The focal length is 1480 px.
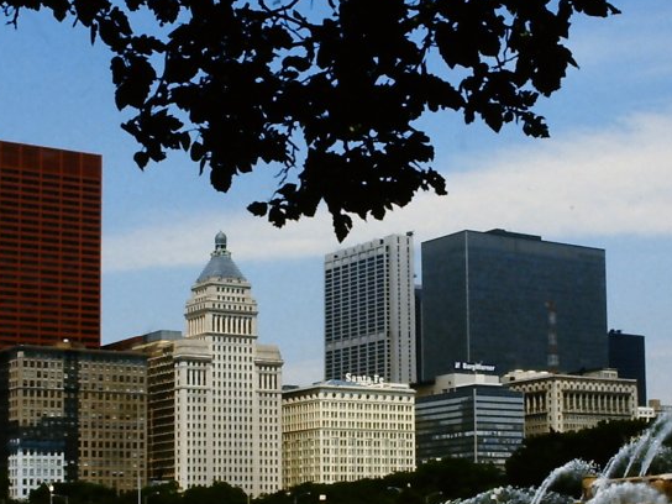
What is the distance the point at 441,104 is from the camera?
10.3m

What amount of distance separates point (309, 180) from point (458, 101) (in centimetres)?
126

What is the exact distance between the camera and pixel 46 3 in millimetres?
11056

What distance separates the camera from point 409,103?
10427 millimetres

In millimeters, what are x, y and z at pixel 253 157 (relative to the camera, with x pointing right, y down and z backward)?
(-592, -680, -10694)

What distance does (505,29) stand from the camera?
10.3 metres

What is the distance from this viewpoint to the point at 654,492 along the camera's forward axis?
64034 millimetres

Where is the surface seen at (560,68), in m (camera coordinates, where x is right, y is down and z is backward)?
(1.56, -1.27, -10.32)

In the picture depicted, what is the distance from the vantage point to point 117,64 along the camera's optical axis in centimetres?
1085

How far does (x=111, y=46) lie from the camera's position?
10.9 meters

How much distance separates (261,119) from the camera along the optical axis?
35.1 ft

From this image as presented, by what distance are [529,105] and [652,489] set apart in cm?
5611

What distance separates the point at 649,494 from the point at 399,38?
5676 centimetres

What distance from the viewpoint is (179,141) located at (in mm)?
10879

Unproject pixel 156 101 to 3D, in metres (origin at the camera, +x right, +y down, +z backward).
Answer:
(-1.31, -1.09, -10.84)
